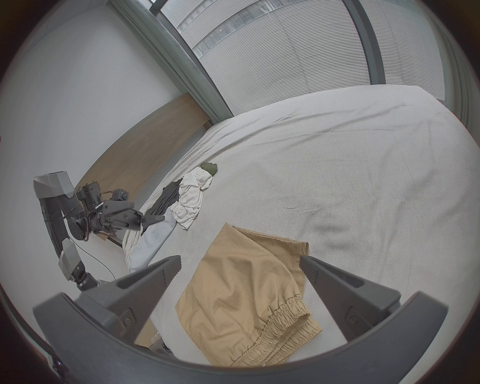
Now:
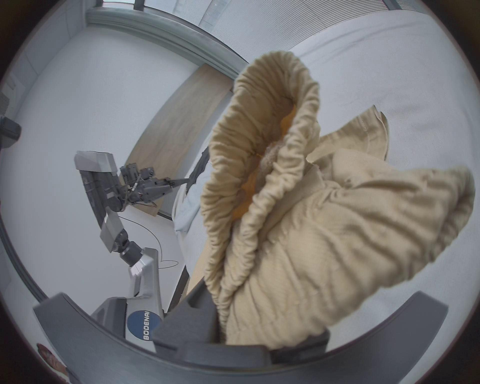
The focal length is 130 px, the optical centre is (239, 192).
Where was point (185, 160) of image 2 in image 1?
[144, 187]
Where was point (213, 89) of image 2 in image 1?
[188, 122]
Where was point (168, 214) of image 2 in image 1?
[118, 240]
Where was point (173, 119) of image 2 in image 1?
[142, 142]
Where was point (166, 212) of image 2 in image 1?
[116, 237]
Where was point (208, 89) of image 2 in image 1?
[183, 119]
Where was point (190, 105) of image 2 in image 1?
[162, 132]
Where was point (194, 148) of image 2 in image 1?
[156, 178]
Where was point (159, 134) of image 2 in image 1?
[124, 155]
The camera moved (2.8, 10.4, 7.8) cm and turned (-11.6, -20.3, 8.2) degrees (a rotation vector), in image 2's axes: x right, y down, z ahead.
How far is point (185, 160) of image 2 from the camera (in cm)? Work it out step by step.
Same point in image 1: (144, 187)
Lens distortion: too large to triangulate
Estimated depth ≈ 98.5 cm
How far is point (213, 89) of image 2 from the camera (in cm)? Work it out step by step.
Same point in image 1: (188, 122)
Lens distortion: too large to triangulate
Estimated depth ≈ 102.8 cm
